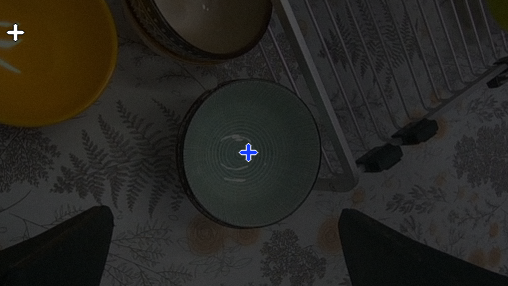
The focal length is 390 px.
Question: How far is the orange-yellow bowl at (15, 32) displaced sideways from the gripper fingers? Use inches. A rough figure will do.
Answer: 6 inches left to line up with the orange-yellow bowl at (15, 32).

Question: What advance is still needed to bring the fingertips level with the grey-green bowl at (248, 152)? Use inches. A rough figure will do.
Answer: 5 inches in the pointing direction.

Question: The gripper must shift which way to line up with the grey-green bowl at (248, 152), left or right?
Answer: From what I can see, right.

